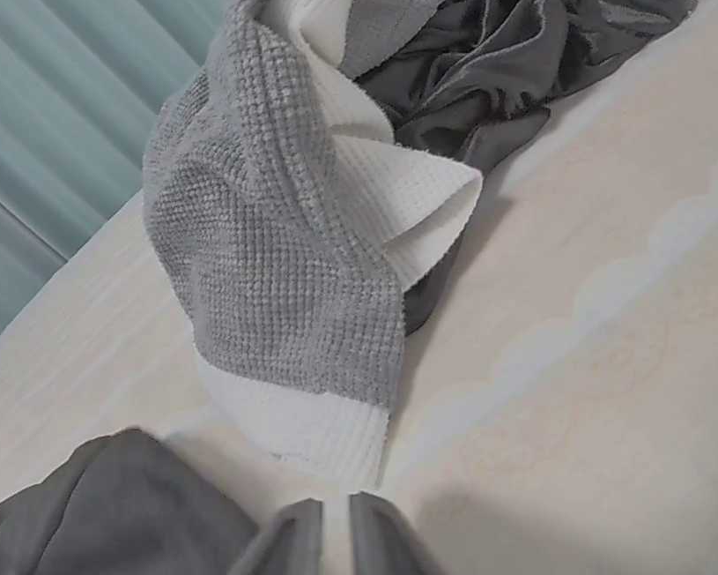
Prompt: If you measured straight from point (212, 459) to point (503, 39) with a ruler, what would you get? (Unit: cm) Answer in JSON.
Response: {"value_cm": 20.7}

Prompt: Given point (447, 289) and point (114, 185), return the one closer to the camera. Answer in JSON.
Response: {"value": "point (447, 289)"}

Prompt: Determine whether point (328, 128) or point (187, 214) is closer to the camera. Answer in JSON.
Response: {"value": "point (328, 128)"}

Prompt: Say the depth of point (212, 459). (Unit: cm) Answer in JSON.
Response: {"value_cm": 17.1}

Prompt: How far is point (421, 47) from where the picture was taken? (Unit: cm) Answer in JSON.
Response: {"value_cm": 17.8}

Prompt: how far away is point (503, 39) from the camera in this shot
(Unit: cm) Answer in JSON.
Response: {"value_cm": 17.0}

